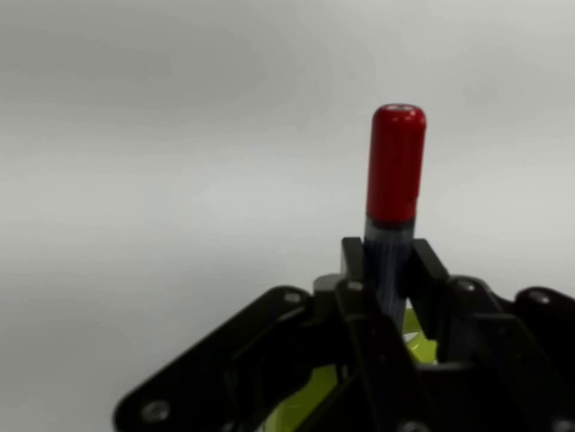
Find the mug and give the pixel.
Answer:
(308, 393)

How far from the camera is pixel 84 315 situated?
0.264 metres

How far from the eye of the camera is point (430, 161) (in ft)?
1.124

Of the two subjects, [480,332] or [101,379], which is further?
[101,379]

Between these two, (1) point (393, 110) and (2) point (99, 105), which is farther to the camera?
(2) point (99, 105)

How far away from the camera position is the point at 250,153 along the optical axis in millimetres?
305

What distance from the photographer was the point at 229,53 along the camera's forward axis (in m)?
0.311

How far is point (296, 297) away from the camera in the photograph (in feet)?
0.394

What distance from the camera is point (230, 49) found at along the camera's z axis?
0.312m

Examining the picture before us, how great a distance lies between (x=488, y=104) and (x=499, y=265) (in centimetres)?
13.6

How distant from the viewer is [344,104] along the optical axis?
1.082 feet

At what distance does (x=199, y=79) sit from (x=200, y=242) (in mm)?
111

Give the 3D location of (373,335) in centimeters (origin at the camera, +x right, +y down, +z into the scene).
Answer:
(1.9, 2.6, 9.6)

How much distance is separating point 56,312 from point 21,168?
86 millimetres

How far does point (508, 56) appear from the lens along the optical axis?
14.96 inches

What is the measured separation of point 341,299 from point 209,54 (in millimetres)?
240

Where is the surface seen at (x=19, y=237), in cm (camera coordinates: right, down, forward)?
(-15.4, 1.3, 26.1)

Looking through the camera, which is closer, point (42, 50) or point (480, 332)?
point (480, 332)
